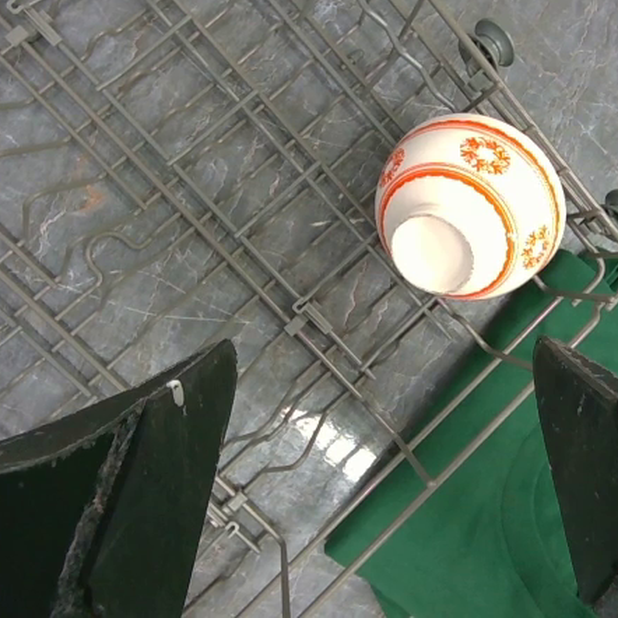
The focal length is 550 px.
Operator: Where's the dish rack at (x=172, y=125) relative to the claw, left or right? Reply in plain English.
Robot: The dish rack? left.
Operator: what's the forward distance to the dish rack from the fingertips along the gripper's pointing direction
Reply in plain English.
Robot: Something like 0.212 m.
